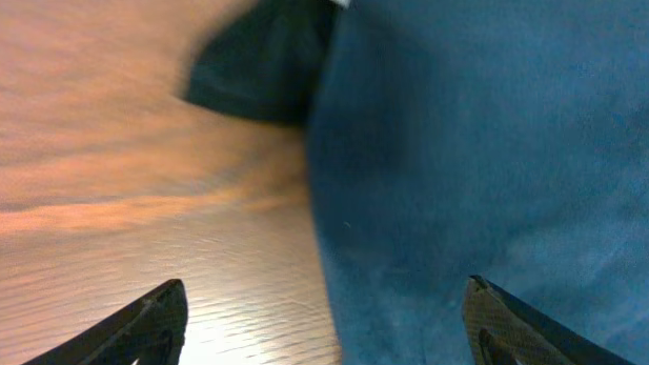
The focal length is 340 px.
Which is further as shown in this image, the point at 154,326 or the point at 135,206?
the point at 135,206

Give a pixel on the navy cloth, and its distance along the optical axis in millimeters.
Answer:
[483,151], 187 millimeters

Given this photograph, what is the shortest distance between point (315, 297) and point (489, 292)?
129 mm

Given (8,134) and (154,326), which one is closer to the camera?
(154,326)

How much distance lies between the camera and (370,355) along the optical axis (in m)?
0.189

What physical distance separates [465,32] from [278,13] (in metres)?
0.106

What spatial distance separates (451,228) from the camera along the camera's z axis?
188 mm

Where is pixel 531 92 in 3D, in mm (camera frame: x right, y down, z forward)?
(115, -50, 188)

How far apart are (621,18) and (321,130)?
180 mm

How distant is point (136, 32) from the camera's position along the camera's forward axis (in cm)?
20.0

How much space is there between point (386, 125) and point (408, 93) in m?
0.021

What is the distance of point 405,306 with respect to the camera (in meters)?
0.188

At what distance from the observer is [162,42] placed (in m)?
0.201

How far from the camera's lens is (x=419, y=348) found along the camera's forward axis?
0.188 meters

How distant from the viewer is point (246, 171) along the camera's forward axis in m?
0.200

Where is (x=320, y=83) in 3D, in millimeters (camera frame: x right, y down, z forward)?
(-2, -58, 199)

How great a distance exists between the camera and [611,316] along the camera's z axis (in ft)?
0.609
